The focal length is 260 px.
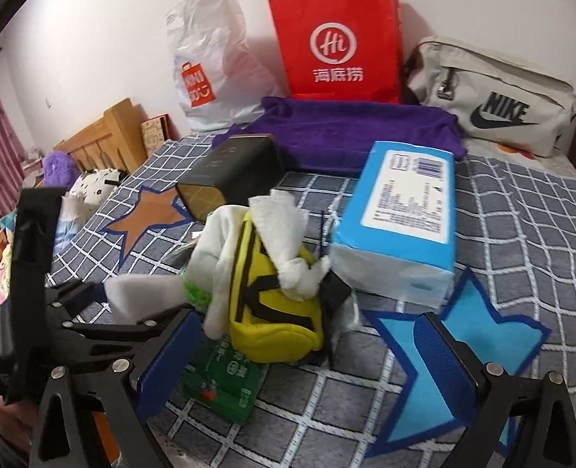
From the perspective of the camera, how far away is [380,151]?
241 mm

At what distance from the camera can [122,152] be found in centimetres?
88.1

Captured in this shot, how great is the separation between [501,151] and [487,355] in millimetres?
368

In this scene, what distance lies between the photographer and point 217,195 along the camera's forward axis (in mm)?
257

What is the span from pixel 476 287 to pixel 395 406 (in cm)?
12.2

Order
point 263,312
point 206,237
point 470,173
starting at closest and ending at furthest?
point 263,312 → point 206,237 → point 470,173

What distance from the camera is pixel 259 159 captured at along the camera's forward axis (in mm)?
293

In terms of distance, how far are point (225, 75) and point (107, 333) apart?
18.40 inches

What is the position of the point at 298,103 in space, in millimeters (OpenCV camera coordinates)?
(18, -266, 474)

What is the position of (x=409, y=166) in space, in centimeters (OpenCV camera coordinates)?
(11.1, -6.3, 21.2)

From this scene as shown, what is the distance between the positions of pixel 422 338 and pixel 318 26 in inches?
19.43

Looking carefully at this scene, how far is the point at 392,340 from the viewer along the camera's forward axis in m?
0.16

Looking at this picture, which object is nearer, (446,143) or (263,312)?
(263,312)

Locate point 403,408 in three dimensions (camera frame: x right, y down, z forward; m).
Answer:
(0.074, 0.115, 0.127)

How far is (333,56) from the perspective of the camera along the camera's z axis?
383 mm

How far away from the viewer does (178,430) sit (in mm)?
140

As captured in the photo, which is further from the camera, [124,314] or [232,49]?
[232,49]

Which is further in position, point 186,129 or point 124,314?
point 186,129

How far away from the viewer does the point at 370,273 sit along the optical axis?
179 mm

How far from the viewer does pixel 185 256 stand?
0.27 m

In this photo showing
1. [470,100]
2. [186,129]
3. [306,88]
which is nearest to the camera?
[470,100]

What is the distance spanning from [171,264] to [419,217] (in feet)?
0.83

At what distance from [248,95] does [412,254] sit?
0.46 m
